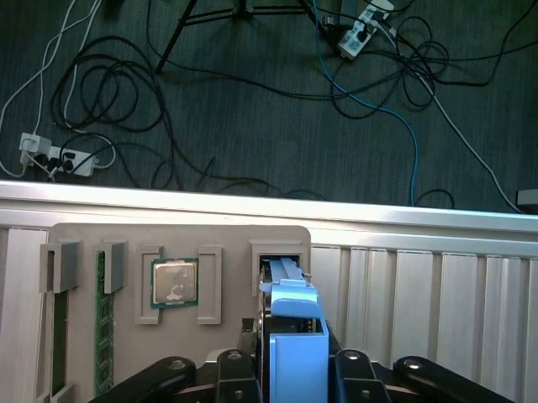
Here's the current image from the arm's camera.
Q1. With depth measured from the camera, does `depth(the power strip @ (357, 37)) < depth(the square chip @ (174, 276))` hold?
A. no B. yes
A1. A

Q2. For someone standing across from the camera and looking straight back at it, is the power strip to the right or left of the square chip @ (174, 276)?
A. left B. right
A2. A

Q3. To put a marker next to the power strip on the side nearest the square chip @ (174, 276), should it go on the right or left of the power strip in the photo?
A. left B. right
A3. A

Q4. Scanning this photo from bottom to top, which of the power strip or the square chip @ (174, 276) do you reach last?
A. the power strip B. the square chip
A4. A

